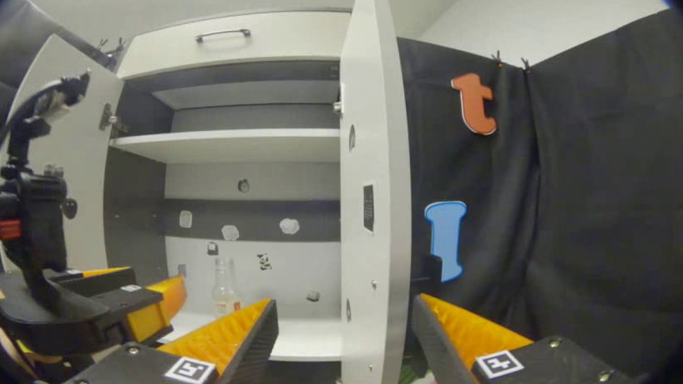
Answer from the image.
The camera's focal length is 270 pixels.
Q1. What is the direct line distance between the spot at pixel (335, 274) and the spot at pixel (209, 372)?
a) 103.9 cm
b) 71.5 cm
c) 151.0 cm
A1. b)

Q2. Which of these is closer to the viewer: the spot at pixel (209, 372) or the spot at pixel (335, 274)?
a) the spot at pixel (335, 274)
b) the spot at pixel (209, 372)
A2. b)

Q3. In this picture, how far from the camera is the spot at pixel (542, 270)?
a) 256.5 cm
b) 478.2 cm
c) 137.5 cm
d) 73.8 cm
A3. d)

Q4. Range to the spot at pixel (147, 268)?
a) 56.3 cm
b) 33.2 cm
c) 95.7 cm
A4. a)

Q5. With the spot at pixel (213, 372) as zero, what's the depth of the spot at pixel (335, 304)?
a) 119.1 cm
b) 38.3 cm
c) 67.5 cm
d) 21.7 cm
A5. c)

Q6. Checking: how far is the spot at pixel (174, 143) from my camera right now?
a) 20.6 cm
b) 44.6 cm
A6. b)

